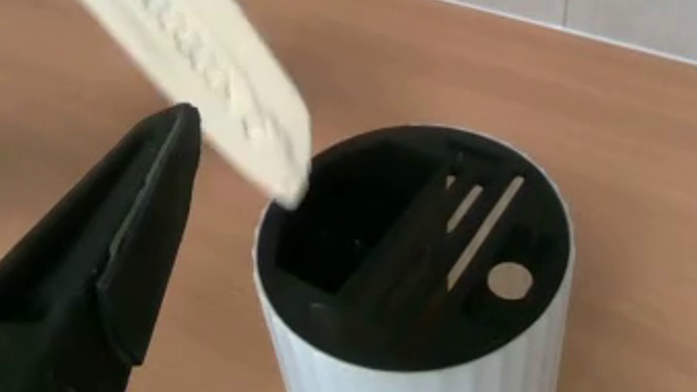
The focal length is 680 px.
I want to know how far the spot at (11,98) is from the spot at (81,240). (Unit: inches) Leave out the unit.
30.5
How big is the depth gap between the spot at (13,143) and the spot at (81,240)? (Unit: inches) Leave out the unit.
24.5
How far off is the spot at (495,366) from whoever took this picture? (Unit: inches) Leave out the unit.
11.0
